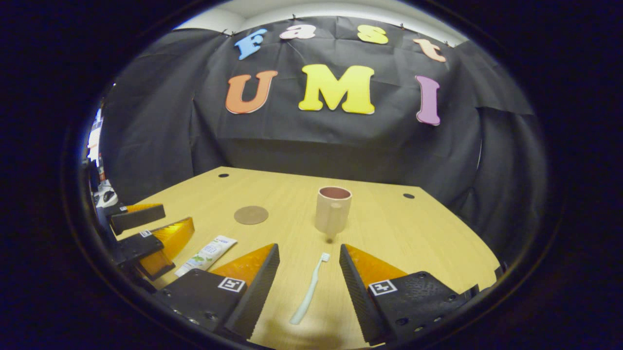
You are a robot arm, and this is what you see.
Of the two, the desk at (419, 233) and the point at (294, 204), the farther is the point at (294, 204).
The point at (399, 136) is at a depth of 594 mm.
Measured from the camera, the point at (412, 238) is 282 mm away.
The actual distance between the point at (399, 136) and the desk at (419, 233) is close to 488 mm.
